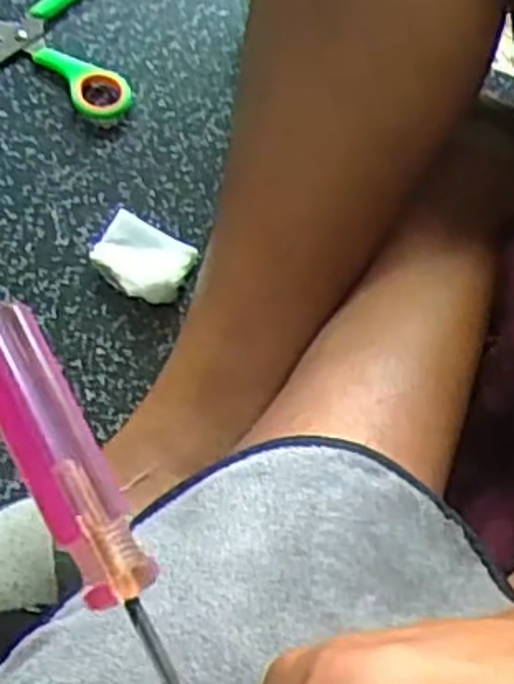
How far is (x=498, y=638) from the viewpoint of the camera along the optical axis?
0.642 feet

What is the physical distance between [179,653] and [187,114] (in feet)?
1.192

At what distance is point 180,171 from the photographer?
54.7 cm

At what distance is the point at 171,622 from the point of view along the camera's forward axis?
11.19 inches

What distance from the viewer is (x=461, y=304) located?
0.441m

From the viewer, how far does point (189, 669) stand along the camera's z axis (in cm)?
27.1

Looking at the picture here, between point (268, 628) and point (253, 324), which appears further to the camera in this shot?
point (253, 324)

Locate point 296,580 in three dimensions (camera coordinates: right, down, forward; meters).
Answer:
(0.013, 0.076, 0.305)

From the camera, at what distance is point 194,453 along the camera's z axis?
449mm

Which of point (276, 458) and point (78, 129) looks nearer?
point (276, 458)

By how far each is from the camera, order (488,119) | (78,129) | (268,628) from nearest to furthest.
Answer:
(268,628) → (488,119) → (78,129)

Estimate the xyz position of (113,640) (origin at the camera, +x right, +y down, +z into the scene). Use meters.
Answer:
(-0.042, 0.088, 0.280)

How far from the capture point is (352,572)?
0.319m

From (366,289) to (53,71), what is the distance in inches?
9.67

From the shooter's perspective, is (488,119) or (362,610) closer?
(362,610)

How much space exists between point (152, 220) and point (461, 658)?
393 mm

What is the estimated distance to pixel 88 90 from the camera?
1.816 feet

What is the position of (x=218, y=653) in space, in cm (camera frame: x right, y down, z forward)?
(-1.1, 9.0, 27.5)

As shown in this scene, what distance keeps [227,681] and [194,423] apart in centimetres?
19.0

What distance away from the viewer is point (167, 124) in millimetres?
556

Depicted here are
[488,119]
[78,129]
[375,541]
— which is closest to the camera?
[375,541]

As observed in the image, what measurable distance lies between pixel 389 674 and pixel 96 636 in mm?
131

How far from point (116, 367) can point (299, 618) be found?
24.9cm
